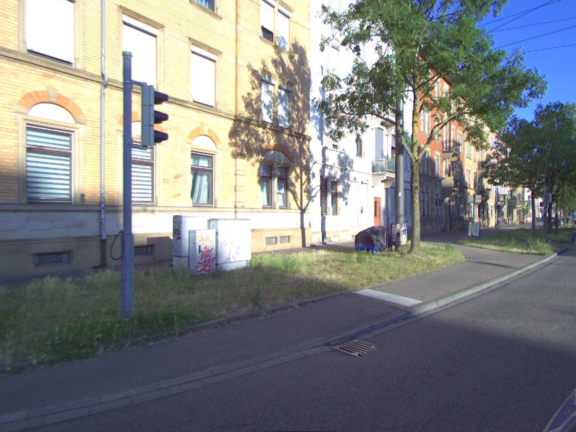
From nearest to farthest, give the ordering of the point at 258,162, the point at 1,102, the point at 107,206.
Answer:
the point at 1,102
the point at 107,206
the point at 258,162

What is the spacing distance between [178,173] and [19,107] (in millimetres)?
4454

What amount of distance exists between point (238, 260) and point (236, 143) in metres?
5.79

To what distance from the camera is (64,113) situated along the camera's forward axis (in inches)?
376

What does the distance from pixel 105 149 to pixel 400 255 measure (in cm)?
945

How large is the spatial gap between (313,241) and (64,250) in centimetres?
1100

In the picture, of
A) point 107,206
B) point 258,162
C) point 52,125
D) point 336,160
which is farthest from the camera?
point 336,160

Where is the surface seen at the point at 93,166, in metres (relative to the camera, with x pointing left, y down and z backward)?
(5.37, -1.32, -10.06)

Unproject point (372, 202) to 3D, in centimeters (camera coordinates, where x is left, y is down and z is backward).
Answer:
(-545, -81, -2288)

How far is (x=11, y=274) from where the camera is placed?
8617 millimetres

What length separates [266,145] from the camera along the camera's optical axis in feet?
49.8

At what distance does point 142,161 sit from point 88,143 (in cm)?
169

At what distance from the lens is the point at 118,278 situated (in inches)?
300

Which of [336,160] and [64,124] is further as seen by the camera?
[336,160]

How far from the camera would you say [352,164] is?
20.8 meters

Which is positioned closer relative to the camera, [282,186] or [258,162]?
[258,162]

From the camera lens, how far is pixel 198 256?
28.6 feet

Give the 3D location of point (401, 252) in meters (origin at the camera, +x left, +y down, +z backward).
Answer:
(-3.91, 1.21, -12.10)

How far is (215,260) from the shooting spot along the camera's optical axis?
9066 mm

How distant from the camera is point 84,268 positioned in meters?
9.82

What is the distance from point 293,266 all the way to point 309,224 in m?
8.38

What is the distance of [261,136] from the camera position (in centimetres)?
1490

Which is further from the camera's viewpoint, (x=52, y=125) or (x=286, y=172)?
(x=286, y=172)
